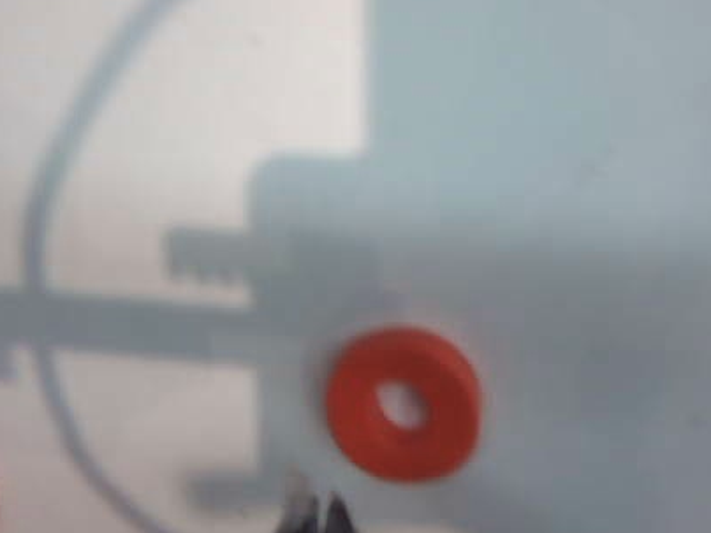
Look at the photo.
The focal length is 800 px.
(1) I want to know how far the spot at 0,11 is from the spot at 521,438.
A: 0.102 metres B: 0.483 metres C: 1.049 metres D: 0.222 metres
Solution: A
(2) Compared with the spot at 388,243, is the spot at 85,408 farther from the camera?
A: No B: Yes
Solution: B
(3) Is the spot at 271,238 less than 0.2 metres away from where the picture was taken?
A: No B: Yes
Solution: B
(4) What depth does the camera see the spot at 0,11 at?
A: 0.053 metres B: 0.025 metres C: 0.254 metres D: 0.117 metres
Solution: D
(5) Looking at this photo, what's the depth of the spot at 41,138?
A: 0.210 metres B: 0.124 metres
Solution: B
(6) Checking: how far is the spot at 205,234 from my camera right now?
A: 0.270 metres B: 0.058 metres C: 0.125 metres D: 0.583 metres
Solution: C
(7) Tell me how far into the scene the spot at 521,438 sits, measured from the camera.
A: 0.130 metres B: 0.225 metres
Solution: A
